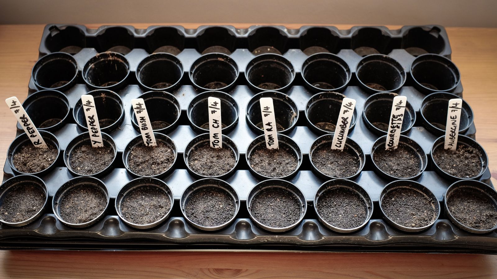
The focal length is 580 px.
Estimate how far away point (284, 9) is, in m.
0.847
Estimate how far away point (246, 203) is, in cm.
61.6
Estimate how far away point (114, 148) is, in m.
0.664
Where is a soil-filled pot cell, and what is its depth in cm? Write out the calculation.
Position in the image: (145, 204)
Edges: (120, 210), (170, 199)
Size in pixels = sqrt((170 - 120)**2 + (210 - 199)**2) = 51 px
Physical size ~ 5.6 cm
Distance = focal length * physical size / size in pixels = 580 * 5.6 / 51 = 63.7 cm
